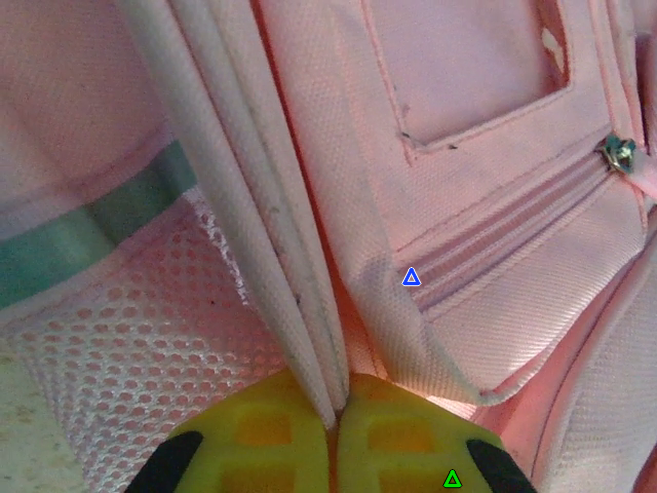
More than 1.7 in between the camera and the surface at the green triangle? yes
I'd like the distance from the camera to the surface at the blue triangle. 4.3 in
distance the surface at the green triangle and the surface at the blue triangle 2.3 in
